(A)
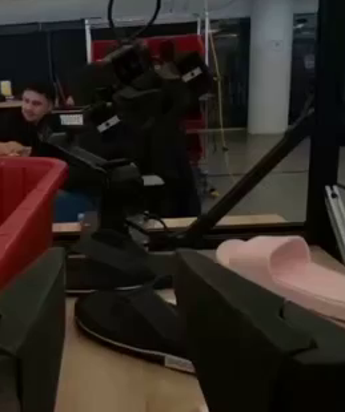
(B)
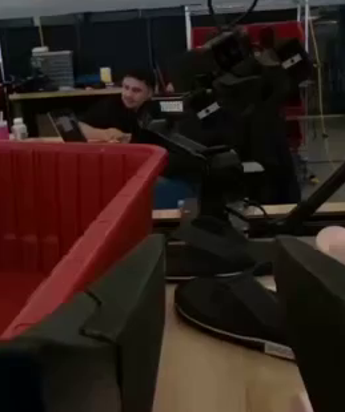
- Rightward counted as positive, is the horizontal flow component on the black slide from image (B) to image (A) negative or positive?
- Negative.
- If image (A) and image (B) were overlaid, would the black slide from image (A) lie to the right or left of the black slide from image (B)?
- Left.
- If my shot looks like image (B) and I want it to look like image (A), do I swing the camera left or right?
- Right.
